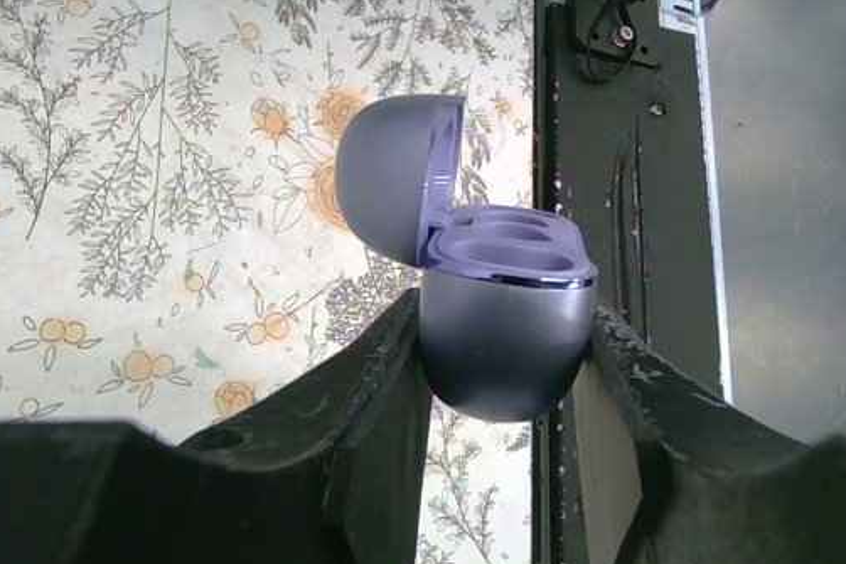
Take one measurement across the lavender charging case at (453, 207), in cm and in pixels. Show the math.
True size ≈ 5.3 cm
Edges: (397, 98), (555, 405)
Size in pixels = √((555 - 397)² + (405 - 98)²) = 345 px
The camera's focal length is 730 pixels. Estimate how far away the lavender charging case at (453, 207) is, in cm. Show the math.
Depth = focal length · true size / size in pixels = 730 · 5.3 / 345 = 11.2 cm
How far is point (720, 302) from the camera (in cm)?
47.6
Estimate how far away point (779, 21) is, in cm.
57.6
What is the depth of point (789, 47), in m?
0.574
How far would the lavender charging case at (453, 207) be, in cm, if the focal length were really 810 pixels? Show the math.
Depth = focal length · true size / size in pixels = 810 · 5.3 / 345 = 12.4 cm
